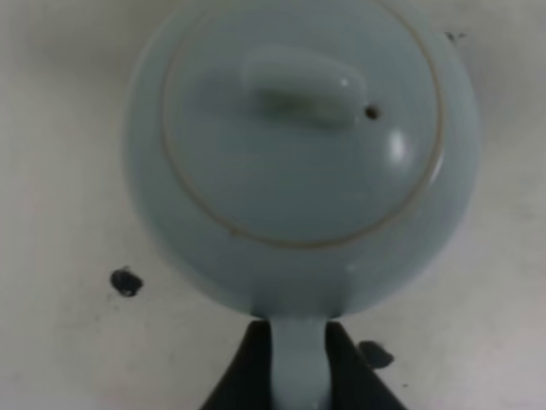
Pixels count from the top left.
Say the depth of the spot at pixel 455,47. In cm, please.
18.1 cm.
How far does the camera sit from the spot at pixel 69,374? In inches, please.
8.7 in.
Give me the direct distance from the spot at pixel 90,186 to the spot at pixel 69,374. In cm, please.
7.2 cm.
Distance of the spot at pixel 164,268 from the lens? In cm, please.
20.9 cm.
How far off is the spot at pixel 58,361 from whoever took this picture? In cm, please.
22.1 cm.
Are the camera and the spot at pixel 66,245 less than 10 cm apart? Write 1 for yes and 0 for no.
0
